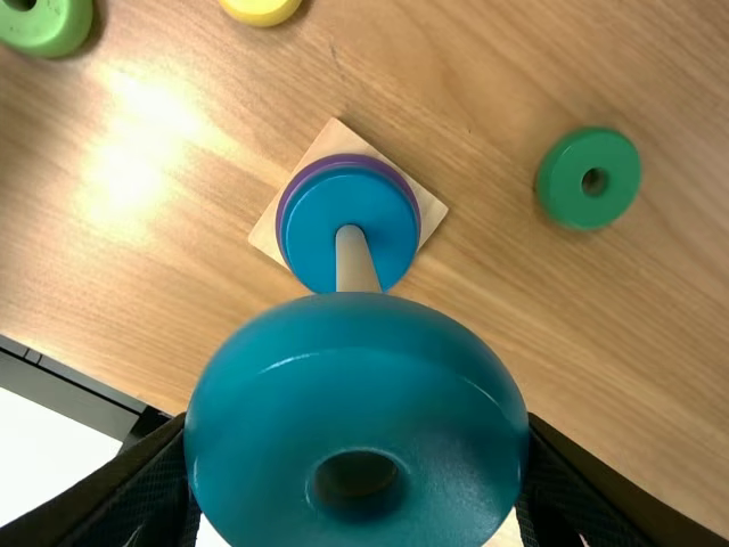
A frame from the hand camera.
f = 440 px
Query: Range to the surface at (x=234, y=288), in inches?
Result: Roughly 11.0 in
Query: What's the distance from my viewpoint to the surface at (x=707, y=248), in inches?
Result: Roughly 11.3 in
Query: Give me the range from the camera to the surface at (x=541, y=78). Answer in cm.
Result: Roughly 25.0 cm
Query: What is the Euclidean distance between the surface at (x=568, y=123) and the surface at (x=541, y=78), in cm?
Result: Roughly 3.2 cm
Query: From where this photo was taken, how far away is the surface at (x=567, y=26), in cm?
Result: Roughly 24.2 cm
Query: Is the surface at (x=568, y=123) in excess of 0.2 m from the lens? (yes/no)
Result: Yes
